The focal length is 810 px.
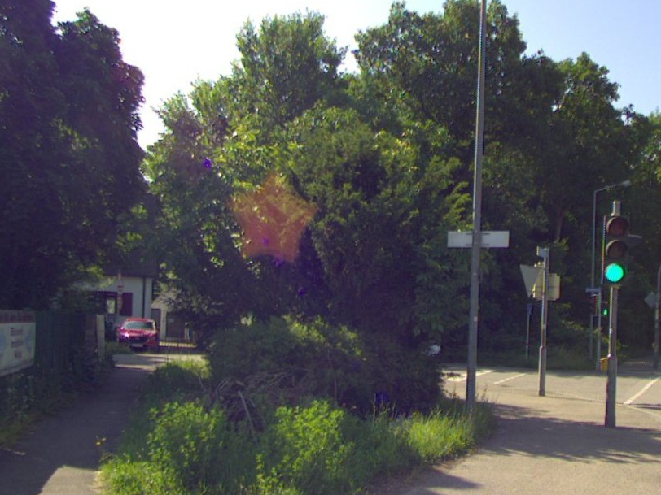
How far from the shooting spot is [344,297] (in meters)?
13.7

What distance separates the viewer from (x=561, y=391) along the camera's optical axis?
20770mm

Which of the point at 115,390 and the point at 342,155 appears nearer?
the point at 342,155

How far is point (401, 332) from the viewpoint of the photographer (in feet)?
45.7

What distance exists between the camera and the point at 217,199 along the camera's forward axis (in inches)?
563

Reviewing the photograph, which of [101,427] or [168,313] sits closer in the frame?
[101,427]

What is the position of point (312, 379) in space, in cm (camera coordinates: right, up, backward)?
(-24, -176, -1109)

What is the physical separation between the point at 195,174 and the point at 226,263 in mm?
1776

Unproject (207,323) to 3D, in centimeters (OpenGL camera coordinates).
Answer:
(-259, -156, -1703)

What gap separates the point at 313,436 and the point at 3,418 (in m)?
5.59

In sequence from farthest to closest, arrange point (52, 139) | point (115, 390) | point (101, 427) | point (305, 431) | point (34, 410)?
1. point (115, 390)
2. point (52, 139)
3. point (34, 410)
4. point (101, 427)
5. point (305, 431)

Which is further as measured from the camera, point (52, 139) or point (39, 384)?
point (52, 139)

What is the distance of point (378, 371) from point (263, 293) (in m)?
2.56

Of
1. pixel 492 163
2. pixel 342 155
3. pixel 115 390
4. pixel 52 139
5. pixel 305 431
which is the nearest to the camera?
pixel 305 431

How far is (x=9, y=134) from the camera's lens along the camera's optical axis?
1458cm

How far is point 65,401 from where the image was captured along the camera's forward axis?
13585 millimetres

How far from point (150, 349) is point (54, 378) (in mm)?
20908

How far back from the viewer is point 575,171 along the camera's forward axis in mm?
51502

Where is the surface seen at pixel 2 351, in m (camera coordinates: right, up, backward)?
(-4.06, -1.24, -9.91)

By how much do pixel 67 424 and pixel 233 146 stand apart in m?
6.80

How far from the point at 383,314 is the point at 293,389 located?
462 centimetres

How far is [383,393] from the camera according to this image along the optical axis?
12.3 metres

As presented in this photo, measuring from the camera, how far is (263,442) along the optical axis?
7.20m
